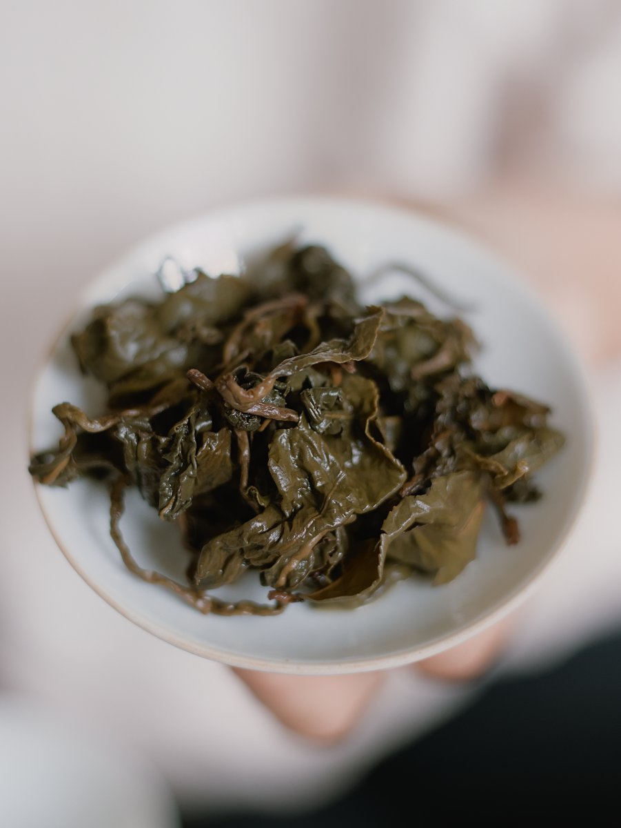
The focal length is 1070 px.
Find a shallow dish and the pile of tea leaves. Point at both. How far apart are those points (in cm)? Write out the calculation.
Shallow dish: pixel (412, 599), depth ≈ 19.3 cm
Pile of tea leaves: pixel (298, 435), depth ≈ 18.6 cm
Difference in the image plane ≈ 3.6 cm
Depth difference = 19.3 − 18.6 = 0.7 cm
Distance = √(difference in the image plane² + depth difference²) = √(3.6² + 0.7²) = 3.7 cm
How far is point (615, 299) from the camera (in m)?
0.288
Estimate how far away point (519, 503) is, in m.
0.202
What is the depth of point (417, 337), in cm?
20.4
